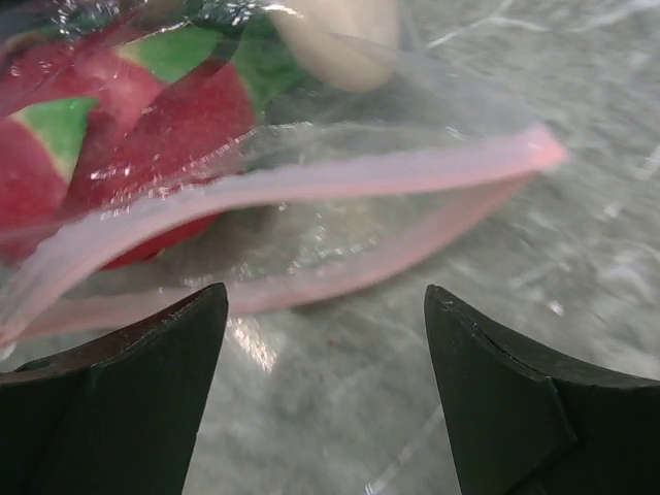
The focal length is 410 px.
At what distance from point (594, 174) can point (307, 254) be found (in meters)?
0.148

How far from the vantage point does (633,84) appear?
0.671 ft

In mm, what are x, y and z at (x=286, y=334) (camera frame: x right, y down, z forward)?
(-26, 44, 201)

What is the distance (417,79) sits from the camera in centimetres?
21.6

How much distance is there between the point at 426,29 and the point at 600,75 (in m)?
0.093

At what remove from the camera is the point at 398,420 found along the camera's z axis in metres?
0.190

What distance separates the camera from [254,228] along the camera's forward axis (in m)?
0.211

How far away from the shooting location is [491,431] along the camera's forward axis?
8.5 centimetres

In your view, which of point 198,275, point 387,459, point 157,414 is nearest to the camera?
point 157,414

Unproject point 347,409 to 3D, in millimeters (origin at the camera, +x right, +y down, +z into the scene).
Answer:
(4, 78, 193)

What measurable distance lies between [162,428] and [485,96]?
205 millimetres

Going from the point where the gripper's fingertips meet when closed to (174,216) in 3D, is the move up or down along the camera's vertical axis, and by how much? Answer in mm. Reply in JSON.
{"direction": "up", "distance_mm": 27}

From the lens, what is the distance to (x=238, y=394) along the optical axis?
0.199 m

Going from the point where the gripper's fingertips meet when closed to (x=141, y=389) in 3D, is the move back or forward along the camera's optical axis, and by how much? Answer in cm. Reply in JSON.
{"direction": "back", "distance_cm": 6.2}

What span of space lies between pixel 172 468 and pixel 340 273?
117 mm

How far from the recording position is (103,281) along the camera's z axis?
215mm

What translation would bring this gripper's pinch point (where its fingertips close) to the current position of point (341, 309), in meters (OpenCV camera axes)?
(0.007, 0.013, 0.051)

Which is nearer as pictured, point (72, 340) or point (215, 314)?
point (215, 314)

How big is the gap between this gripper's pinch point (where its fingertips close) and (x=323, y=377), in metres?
0.066

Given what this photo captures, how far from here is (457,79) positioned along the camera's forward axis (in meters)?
0.214

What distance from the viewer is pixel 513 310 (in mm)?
193

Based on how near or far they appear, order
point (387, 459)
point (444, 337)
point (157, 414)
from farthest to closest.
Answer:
point (387, 459), point (444, 337), point (157, 414)

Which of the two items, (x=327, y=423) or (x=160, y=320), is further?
(x=327, y=423)

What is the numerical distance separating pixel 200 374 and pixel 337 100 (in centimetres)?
15.6

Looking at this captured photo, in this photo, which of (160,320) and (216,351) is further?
(216,351)

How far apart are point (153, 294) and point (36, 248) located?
86mm

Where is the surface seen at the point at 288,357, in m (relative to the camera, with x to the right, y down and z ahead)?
(-0.024, 0.055, 0.199)
